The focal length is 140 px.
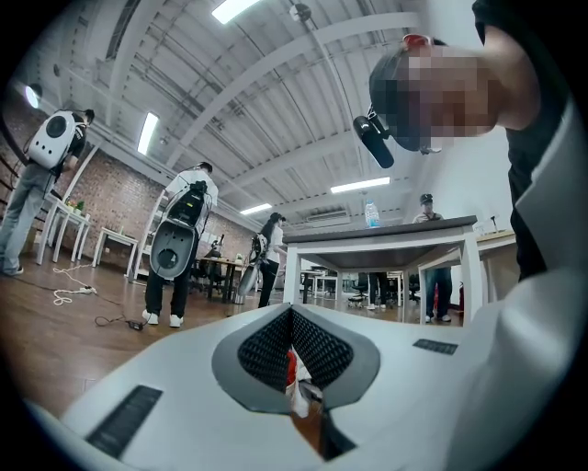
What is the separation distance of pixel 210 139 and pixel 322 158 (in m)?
2.367

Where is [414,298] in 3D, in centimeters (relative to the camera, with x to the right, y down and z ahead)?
(337.9, 180.9, 288.8)

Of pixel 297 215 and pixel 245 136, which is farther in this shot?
pixel 297 215

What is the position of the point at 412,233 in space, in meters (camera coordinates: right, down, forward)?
(0.419, 0.000, 0.398)

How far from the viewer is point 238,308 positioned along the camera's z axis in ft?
6.398

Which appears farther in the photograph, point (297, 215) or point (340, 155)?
point (297, 215)

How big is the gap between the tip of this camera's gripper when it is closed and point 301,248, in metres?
0.499

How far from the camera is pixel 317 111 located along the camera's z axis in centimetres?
178.8

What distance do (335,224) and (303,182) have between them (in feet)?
6.863

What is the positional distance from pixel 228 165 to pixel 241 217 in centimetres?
223.6

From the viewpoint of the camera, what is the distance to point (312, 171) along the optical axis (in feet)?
10.286

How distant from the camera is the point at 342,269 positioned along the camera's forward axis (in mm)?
1411

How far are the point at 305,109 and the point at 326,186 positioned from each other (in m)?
2.088

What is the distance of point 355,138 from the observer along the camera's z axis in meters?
1.808

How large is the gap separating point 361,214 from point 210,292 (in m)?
5.119

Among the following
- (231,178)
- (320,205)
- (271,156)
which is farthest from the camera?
(320,205)

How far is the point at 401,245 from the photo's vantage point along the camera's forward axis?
40.6cm

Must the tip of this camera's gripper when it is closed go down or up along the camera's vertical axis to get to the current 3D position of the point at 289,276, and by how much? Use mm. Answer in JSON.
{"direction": "down", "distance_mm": 135}

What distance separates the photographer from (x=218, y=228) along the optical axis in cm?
424.5

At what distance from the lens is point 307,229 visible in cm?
530.3

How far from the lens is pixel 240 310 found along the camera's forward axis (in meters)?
1.850

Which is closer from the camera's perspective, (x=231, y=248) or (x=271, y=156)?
(x=271, y=156)

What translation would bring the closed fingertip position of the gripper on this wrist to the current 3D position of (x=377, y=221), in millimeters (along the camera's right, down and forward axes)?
(402, -111, 502)

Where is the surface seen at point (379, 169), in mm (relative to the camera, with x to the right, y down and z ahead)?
(2041, -1485, 2767)

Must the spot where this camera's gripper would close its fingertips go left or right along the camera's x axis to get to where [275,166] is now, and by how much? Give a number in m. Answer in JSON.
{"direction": "left", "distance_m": 0.368}

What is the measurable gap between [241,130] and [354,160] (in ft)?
7.748

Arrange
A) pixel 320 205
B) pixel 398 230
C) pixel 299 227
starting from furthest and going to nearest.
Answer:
pixel 299 227
pixel 320 205
pixel 398 230
